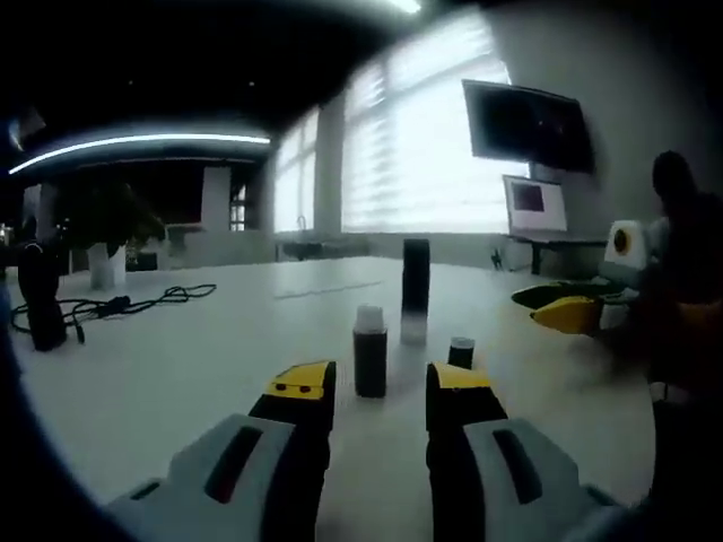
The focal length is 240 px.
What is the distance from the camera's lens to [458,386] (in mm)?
85

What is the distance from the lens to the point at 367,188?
2.035m

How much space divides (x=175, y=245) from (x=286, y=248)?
1.261 meters

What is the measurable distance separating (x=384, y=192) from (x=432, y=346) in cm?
174.7

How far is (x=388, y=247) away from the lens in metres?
1.894

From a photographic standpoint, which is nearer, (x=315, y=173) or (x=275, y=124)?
(x=315, y=173)

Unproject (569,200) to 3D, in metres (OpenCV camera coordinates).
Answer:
(0.943, -0.289, 0.805)

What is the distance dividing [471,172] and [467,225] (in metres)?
0.328

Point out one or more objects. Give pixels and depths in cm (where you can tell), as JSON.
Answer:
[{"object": "small dark bottle", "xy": [369, 352], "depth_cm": 16.3}, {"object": "black cable", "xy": [124, 303]}, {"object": "dark stand", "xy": [41, 297]}, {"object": "taller dark cylinder", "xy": [416, 291], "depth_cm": 25.8}, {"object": "smooth white table", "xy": [170, 384]}]

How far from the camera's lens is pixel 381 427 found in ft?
0.448

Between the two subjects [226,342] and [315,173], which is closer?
[226,342]

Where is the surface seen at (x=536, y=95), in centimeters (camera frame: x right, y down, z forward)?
(72.5, -72.4, 65.6)

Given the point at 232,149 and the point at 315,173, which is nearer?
the point at 315,173

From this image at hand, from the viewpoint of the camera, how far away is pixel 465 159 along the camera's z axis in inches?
51.29

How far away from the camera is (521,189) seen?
2.683 ft

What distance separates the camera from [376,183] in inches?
76.57

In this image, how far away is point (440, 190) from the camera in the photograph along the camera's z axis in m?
1.478

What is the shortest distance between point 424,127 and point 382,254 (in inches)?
41.75
